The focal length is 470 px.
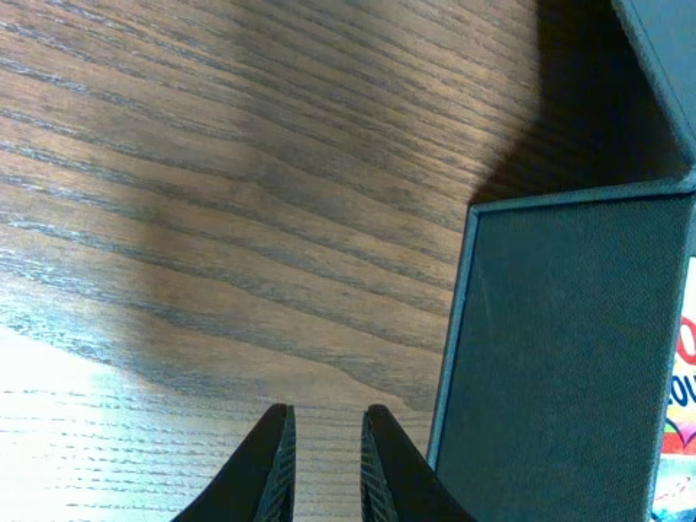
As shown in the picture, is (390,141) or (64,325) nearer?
(64,325)

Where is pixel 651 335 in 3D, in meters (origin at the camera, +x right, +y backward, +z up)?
(0.073, -0.116, -0.018)

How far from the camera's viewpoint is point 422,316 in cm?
17.8

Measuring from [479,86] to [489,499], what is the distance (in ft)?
0.485

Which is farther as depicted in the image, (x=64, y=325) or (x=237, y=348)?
(x=237, y=348)

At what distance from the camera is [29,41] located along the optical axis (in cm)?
12.3

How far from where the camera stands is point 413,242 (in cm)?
17.5

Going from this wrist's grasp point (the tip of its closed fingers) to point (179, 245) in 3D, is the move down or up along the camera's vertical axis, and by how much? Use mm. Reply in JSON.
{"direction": "up", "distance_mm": 39}

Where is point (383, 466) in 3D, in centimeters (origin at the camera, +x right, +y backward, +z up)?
(0.5, -6.8, -2.9)

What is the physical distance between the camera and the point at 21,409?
0.413ft

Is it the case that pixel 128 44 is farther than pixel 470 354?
No

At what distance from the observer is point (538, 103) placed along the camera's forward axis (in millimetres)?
197

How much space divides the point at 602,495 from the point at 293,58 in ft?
0.502

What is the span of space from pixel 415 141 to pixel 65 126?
11.4 centimetres

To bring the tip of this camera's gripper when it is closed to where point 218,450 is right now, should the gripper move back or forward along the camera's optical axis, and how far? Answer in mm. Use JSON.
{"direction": "forward", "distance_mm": 54}

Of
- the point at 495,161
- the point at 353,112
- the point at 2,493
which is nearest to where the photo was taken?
the point at 2,493

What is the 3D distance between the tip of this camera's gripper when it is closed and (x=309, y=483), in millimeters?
81

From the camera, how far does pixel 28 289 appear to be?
0.125 meters

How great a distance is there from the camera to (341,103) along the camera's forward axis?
0.161 m

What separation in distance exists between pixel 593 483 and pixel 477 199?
0.104 metres

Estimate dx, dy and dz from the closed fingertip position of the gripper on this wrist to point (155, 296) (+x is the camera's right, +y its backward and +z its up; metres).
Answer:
(-0.053, -0.044, 0.023)

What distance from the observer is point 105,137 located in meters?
0.132

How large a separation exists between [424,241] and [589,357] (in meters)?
0.069

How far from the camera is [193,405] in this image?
0.476ft

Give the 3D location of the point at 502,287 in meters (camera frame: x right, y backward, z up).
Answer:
(0.053, -0.164, -0.009)

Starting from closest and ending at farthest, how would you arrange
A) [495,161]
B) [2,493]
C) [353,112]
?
1. [2,493]
2. [353,112]
3. [495,161]

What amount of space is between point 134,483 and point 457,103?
0.561ft
